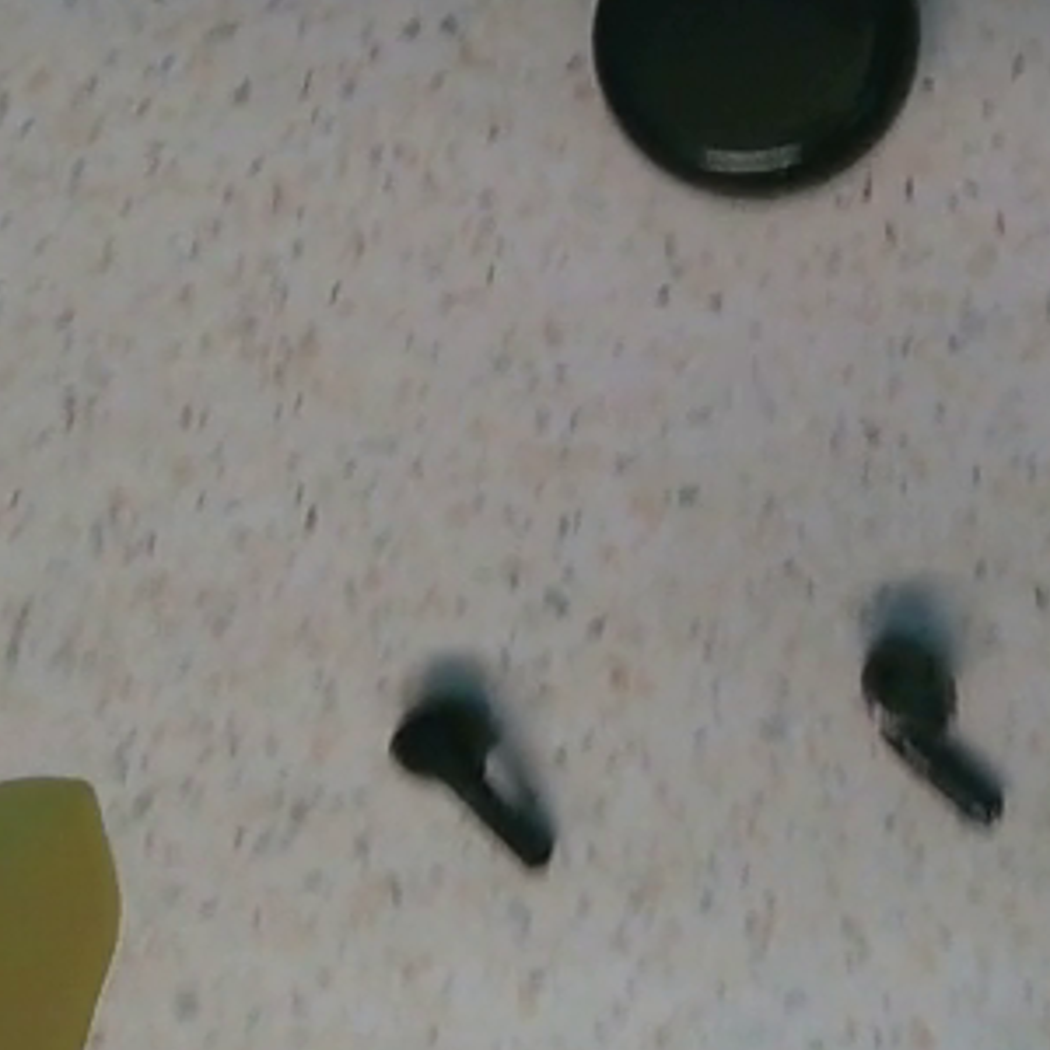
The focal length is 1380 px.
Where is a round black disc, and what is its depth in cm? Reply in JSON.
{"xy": [757, 8], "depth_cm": 20.0}
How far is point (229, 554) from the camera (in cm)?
23.5
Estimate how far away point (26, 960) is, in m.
0.083
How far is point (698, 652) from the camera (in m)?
0.220
